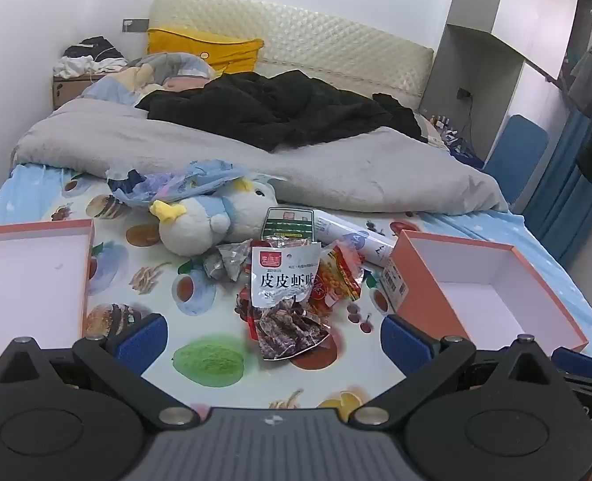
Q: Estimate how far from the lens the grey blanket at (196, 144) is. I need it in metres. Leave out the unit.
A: 0.75
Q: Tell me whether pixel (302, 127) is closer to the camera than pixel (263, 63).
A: yes
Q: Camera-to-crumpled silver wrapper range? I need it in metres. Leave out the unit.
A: 0.51
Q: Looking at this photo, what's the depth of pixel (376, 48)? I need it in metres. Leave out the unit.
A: 1.81
